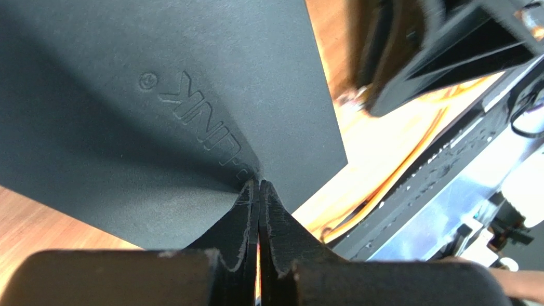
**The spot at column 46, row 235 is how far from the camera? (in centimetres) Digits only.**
13.1

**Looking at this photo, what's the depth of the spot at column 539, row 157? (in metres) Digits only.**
0.730

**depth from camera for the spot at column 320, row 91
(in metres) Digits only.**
0.147

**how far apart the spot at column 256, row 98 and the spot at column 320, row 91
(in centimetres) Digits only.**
3.4

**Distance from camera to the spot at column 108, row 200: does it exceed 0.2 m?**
no

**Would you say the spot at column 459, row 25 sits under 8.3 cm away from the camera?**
no

